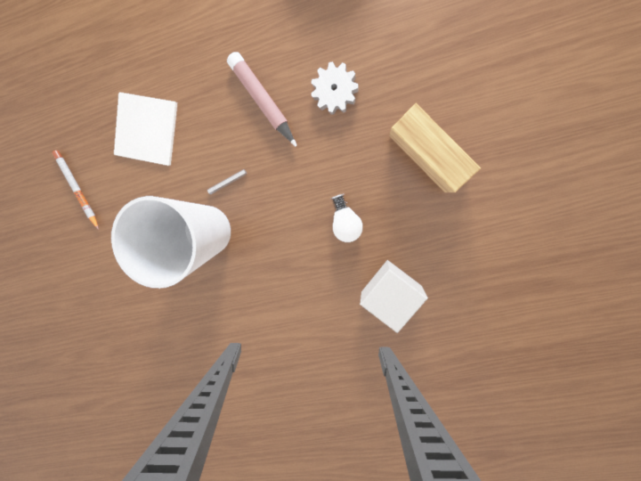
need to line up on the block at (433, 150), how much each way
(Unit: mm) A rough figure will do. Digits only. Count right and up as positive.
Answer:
(+115, +76)
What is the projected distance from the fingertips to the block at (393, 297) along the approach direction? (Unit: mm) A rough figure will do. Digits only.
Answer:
174
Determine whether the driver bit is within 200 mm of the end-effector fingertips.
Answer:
no
